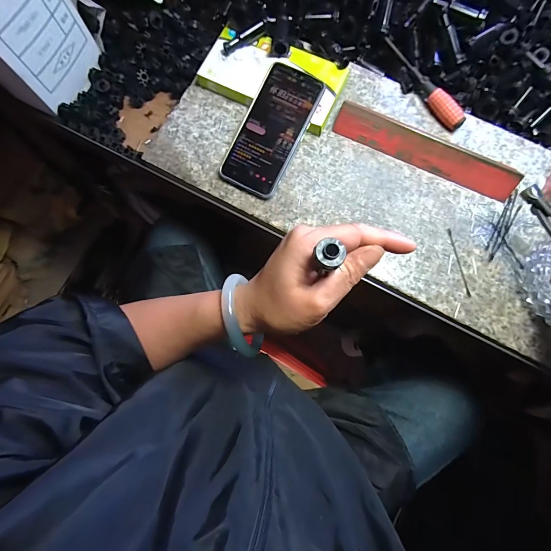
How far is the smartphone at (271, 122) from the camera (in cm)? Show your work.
Edge pixels: (302, 71), (242, 190)
Actual size parallel to the image plane: about 16.4 cm
Size in the image = sqrt((302 - 242)^2 + (190 - 71)^2) = 133 px
Focal length: about 310 px
Distance from the camera = focal length * actual size / size in the image = 310 * 16.4 / 133 = 38.2 cm
